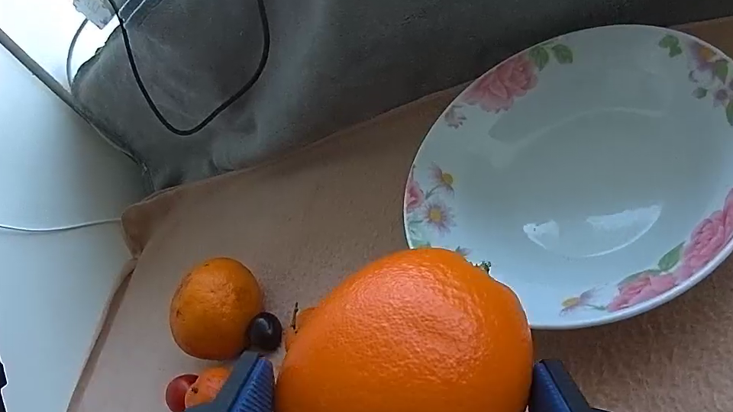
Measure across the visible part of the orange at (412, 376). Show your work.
Physical size ≈ 5.9 cm
Edge pixels: (285, 357), (528, 395)
Apparent size = √((528 − 285)² + (395 − 357)²) = 246 px
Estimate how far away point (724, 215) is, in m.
0.14
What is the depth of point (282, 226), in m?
0.35
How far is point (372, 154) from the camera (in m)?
0.33
